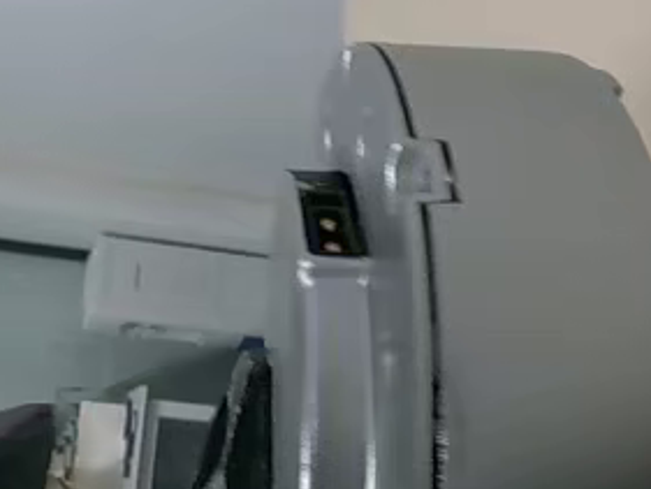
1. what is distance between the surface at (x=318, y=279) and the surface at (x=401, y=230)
0.4 inches
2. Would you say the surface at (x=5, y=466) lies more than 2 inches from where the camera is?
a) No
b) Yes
b
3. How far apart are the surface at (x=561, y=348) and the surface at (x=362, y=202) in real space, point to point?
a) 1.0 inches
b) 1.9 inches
a
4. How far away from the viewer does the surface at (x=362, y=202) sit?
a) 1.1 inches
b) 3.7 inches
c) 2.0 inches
b
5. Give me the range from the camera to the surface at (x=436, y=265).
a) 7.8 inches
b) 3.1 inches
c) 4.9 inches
b
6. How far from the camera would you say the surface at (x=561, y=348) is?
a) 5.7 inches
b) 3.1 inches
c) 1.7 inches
b
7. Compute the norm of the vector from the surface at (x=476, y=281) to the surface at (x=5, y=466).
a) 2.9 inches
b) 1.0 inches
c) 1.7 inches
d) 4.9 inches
c
